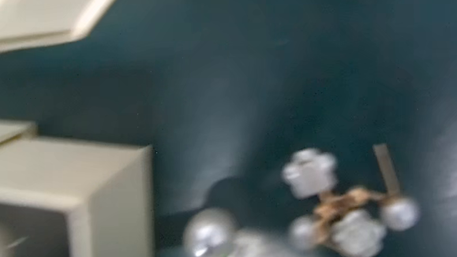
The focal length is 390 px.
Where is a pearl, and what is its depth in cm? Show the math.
Position in the image: (212, 227)
Edges: (184, 231), (234, 238)
Span in the image = sqrt((234 - 184)**2 + (238 - 231)**2) = 50 px
True span ~ 1.5 cm
Depth = focal length * true span / span in the image = 390 * 1.5 / 50 = 11.7 cm
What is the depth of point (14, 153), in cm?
10.9
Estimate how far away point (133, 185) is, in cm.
10.9
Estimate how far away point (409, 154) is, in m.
0.098
